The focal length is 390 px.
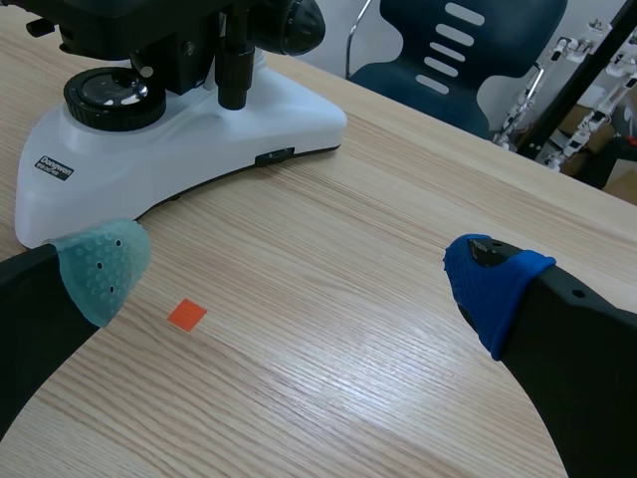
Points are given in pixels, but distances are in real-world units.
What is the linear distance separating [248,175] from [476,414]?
10.74 inches

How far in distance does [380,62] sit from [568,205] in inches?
36.35

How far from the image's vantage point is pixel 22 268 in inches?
3.04

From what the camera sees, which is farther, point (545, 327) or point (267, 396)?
point (267, 396)

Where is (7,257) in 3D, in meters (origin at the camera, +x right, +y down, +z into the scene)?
(-0.219, 0.014, 0.264)

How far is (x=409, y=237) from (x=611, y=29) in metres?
1.479

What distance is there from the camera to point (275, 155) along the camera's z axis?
0.362 meters

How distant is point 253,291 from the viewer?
0.293 m

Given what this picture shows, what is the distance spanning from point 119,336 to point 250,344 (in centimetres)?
8.4

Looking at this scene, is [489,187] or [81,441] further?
[489,187]

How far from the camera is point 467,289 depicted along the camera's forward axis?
102mm

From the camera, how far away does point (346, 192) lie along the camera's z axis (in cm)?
38.3

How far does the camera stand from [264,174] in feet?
1.224

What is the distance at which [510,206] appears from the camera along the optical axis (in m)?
0.428

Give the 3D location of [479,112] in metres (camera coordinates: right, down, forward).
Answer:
(0.467, -0.377, 1.169)

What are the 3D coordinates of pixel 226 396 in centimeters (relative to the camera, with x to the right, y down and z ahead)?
(-6.1, 10.0, 24.2)

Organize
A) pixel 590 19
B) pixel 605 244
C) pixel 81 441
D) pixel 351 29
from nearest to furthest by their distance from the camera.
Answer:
pixel 81 441, pixel 605 244, pixel 351 29, pixel 590 19

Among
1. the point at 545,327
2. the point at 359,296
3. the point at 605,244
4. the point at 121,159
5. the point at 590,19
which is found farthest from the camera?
the point at 590,19

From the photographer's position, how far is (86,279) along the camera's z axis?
91 millimetres

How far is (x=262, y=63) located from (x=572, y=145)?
1706 mm

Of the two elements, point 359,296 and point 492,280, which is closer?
point 492,280

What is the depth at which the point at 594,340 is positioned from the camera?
68 mm

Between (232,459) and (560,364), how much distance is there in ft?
0.672
